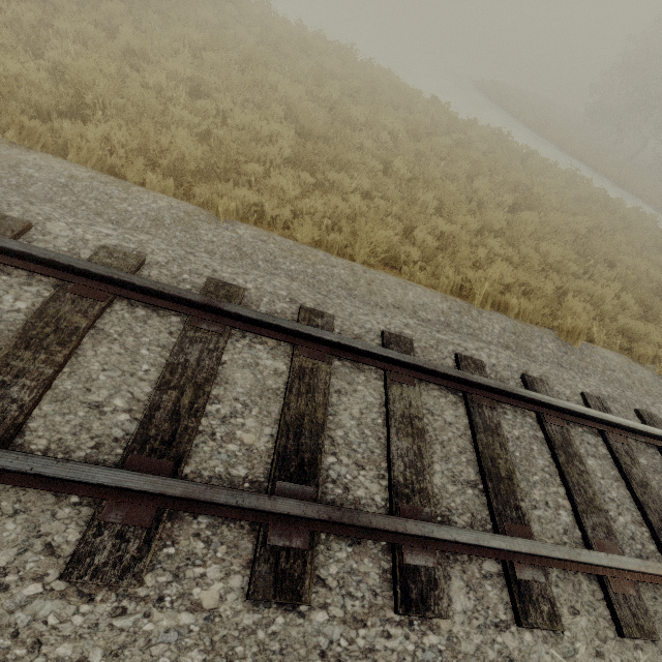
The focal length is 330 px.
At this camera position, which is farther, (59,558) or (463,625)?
(463,625)

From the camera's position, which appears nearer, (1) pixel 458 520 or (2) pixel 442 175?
(1) pixel 458 520

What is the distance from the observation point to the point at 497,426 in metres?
3.50

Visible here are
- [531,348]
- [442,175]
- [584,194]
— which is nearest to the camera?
[531,348]

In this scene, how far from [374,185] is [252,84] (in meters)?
4.83

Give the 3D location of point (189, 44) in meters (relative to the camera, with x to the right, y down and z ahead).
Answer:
(-3.75, -7.59, 8.78)

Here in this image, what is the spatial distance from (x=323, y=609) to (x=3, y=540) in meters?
1.84

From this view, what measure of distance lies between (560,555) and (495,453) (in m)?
0.88

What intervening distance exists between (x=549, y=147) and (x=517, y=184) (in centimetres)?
1575

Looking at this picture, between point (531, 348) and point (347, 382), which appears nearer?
point (347, 382)

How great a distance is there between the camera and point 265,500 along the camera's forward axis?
2131 millimetres

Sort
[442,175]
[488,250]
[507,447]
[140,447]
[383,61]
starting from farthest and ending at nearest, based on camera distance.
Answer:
[383,61] > [442,175] > [488,250] > [507,447] > [140,447]

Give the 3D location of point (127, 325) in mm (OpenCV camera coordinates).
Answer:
(-1720, -48, 2801)

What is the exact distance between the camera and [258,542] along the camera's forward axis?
2.13 metres

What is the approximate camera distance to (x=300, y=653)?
75.9 inches

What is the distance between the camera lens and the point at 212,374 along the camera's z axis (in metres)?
2.73

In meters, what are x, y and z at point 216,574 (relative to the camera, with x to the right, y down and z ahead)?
(-0.69, 1.47, 2.00)

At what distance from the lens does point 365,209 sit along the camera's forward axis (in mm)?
6418

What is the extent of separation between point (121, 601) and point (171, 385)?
1.30 metres

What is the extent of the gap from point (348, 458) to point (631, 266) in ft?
39.9

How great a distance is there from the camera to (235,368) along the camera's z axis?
114 inches

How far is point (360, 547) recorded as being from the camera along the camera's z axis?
2.36 meters
